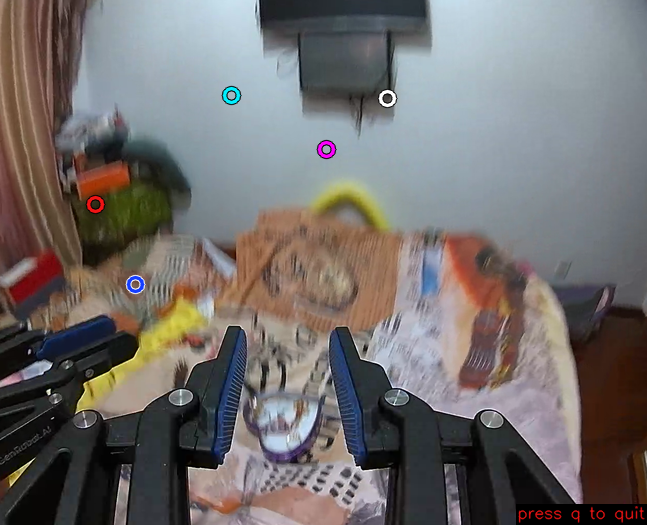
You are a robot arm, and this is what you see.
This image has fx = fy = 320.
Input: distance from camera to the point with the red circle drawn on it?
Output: ~1.31 meters
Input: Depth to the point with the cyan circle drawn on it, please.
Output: ~1.38 meters
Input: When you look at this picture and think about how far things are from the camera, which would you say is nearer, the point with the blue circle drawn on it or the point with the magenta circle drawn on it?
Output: The point with the blue circle drawn on it
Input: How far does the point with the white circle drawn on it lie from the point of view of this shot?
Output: ~1.24 meters
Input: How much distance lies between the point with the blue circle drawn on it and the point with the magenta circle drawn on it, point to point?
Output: ~1.00 meters
